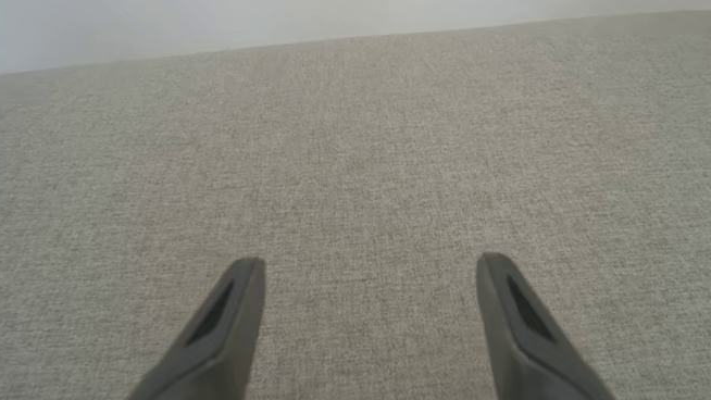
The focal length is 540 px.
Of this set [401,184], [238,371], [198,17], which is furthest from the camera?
[198,17]

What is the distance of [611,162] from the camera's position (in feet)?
0.685

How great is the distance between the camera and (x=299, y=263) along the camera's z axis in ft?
0.596

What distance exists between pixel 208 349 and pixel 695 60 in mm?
306

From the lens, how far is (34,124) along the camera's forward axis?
0.922ft

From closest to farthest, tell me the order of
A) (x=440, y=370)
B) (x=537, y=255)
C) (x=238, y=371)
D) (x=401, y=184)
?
(x=238, y=371), (x=440, y=370), (x=537, y=255), (x=401, y=184)

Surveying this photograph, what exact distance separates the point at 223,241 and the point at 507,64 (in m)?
0.186

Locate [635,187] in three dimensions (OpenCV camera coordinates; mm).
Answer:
(106, -5, 196)

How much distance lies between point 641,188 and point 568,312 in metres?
0.071

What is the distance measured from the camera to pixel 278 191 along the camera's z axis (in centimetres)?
21.2

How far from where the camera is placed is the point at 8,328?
0.173 metres

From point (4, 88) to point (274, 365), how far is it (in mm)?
294

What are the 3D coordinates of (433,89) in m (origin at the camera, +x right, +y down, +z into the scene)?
(0.040, -0.056, 0.271)

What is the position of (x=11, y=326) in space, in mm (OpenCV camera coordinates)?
(-109, 40, 174)

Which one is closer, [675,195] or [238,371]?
[238,371]

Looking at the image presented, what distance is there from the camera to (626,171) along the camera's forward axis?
204 millimetres

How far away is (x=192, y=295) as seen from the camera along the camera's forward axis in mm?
176

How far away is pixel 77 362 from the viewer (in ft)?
0.531

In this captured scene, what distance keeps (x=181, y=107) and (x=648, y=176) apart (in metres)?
0.222

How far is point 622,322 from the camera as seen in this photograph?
15.2cm

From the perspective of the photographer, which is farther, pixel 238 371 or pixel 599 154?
pixel 599 154

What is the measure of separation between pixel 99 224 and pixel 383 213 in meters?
0.108

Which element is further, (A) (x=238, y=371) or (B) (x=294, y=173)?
(B) (x=294, y=173)
